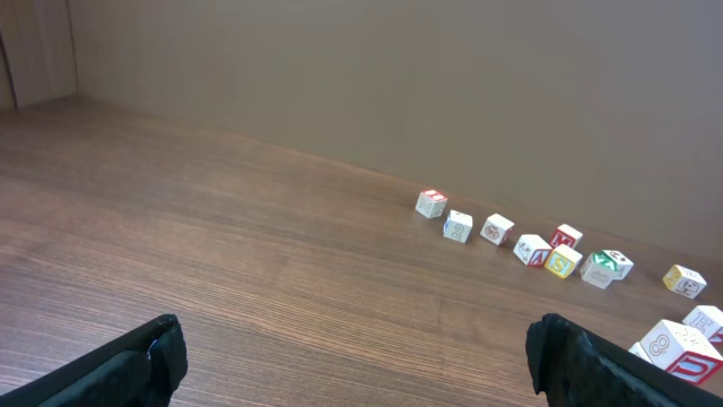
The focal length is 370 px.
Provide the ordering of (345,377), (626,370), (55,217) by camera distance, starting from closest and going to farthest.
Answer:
(626,370) < (345,377) < (55,217)

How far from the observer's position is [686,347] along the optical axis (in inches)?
10.45

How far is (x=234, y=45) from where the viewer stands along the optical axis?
1.889ft

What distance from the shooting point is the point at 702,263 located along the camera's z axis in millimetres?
622

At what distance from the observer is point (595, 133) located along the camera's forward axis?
1.858 ft

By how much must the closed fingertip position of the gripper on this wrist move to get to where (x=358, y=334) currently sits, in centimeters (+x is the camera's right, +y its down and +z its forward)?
(-0.3, 8.0, 22.6)

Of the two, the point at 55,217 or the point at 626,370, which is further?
the point at 55,217

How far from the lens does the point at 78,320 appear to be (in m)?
0.271

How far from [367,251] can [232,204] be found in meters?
0.177

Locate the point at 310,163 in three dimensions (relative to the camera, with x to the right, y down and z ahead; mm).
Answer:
(-87, -68, 608)

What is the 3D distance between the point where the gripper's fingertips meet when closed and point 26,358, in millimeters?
271

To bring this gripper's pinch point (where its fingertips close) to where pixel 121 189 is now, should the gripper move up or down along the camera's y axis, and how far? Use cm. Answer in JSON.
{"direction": "up", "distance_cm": 5.1}

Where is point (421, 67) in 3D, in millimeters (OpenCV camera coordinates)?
(89, -208, 555)

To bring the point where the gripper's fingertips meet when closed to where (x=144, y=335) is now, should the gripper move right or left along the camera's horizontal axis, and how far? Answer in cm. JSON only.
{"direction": "left", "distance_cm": 4.7}

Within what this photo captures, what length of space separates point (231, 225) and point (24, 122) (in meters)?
0.368

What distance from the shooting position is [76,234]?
346 mm

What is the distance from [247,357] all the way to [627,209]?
2.120 feet

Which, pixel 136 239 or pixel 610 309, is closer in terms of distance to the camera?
pixel 136 239

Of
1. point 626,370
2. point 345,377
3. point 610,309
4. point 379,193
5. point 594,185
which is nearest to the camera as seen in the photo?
point 626,370

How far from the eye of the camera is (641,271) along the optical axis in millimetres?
544

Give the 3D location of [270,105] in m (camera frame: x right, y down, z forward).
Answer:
(-0.155, -0.165, 0.614)

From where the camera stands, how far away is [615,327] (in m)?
0.415

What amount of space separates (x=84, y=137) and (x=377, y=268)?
0.451m

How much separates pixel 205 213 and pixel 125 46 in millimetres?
383

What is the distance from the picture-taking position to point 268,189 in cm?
50.3

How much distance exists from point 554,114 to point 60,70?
79.7 cm

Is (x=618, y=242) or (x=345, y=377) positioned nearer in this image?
(x=345, y=377)
